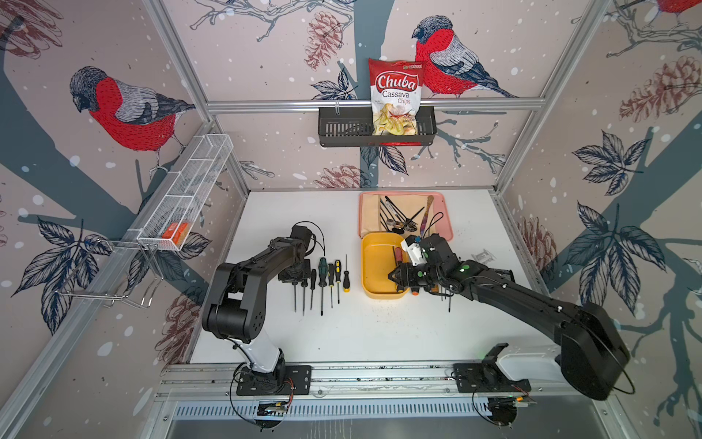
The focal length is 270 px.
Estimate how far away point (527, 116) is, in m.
1.015
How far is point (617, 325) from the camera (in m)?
0.713
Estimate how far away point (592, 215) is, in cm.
78.2
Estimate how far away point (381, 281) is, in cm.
93.0
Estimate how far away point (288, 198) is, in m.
1.204
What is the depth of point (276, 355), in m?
0.647
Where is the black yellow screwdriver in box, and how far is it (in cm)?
(331, 282), 92.9 cm
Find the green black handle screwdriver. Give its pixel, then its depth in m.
(322, 284), 0.918 m
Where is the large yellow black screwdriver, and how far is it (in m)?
(338, 278), 0.943 m
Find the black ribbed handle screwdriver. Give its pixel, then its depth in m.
(312, 286), 0.924 m
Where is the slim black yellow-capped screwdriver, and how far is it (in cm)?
(347, 289), 90.6 cm
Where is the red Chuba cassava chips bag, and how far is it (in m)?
(399, 116), 0.869 m
